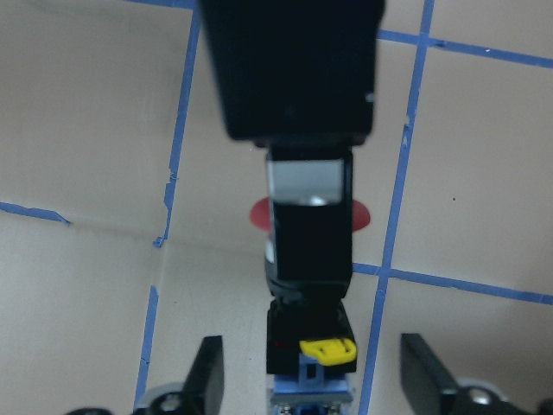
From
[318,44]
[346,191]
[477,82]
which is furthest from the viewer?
[477,82]

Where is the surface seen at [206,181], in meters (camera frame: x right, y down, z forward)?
(-0.079, -0.027, 0.423)

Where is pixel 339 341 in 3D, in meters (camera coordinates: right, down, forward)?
(0.033, 0.074, 0.222)

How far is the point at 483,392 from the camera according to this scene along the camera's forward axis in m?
0.107

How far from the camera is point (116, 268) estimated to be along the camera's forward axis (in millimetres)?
427

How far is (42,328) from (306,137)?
40.7cm

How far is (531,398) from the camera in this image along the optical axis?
16.61 inches

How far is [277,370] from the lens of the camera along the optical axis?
0.234 m

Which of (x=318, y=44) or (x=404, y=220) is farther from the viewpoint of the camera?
(x=404, y=220)

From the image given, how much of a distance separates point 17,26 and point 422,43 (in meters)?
0.430

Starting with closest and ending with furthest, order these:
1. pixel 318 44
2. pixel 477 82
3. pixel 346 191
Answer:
pixel 318 44 < pixel 346 191 < pixel 477 82

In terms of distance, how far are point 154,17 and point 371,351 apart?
42.1 cm

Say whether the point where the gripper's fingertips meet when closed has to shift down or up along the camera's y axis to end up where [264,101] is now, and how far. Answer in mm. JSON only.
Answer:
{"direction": "up", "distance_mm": 100}

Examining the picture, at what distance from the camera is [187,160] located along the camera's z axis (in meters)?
0.423

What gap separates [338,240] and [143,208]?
292mm

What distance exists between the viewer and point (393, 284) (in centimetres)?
42.2

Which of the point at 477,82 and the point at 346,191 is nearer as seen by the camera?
the point at 346,191

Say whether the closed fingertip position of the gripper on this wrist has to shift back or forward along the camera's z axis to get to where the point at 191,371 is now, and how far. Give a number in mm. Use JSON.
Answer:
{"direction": "back", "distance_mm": 35}

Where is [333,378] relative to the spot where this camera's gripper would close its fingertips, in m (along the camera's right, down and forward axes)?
(0.018, 0.039, 0.067)

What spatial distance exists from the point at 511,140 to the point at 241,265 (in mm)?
313

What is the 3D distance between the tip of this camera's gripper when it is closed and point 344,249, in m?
0.053

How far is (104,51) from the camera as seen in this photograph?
16.64 inches

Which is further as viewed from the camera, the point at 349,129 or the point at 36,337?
the point at 36,337

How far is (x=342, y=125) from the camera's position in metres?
0.162

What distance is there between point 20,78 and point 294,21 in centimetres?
40.4

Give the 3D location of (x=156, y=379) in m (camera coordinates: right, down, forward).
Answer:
(-0.133, 0.185, 0.428)

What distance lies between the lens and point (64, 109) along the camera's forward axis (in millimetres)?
424
